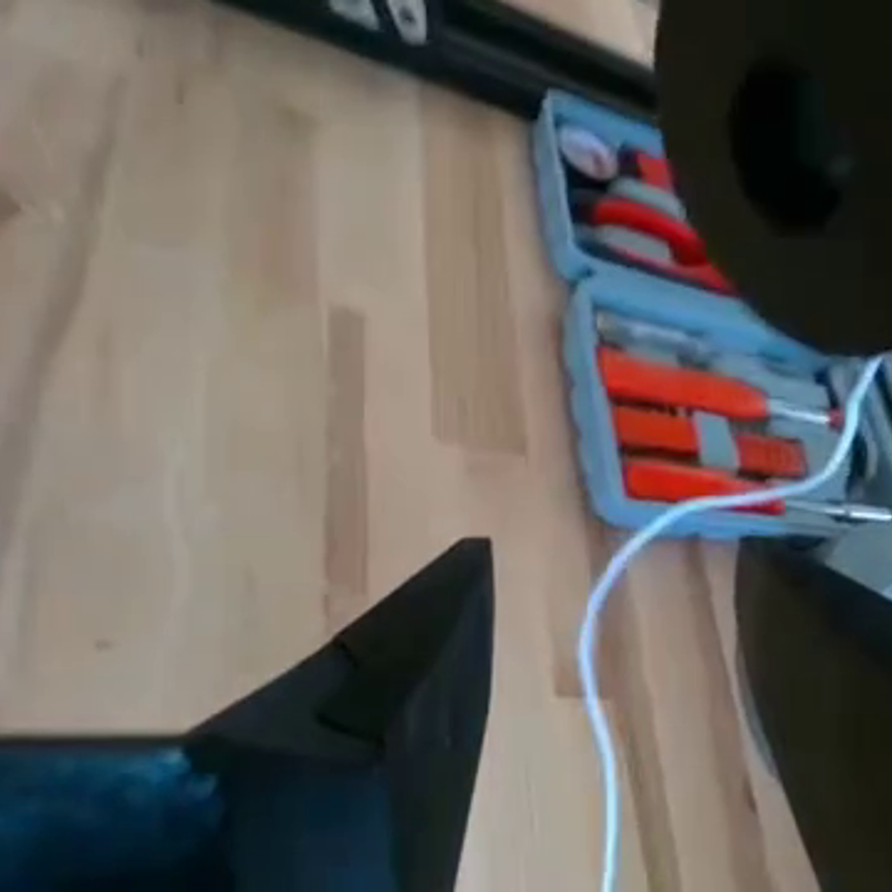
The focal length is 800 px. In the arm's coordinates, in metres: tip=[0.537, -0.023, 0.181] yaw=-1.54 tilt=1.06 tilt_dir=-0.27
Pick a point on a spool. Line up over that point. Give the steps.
Spool: at (870, 149)
Going straight down, the gripper lands at: (302, 808)
Offset right in the image ≈ 0.011 m
Offset up in the image ≈ 0.044 m
Image right, in the arm's axes = (cos(yaw), sin(yaw)) = (cos(-1.54), sin(-1.54)) = (0.031, -1.000)
Image up, in the arm's axes = (-sin(yaw), cos(yaw)) = (1.000, 0.031)
Move = offset right × image right + offset up × image up = 0.011 × (0.031, -1.000) + 0.044 × (1.000, 0.031) = (0.044, -0.010) m
Target = tip + move = (0.537, -0.023) + (0.044, -0.010) = (0.581, -0.033) m
Length of the move = √(0.044² + (-0.010)²) = 0.045 m
Lined up to begin with (within 0.02 m)? 0.045 ≥ 0.02, so no
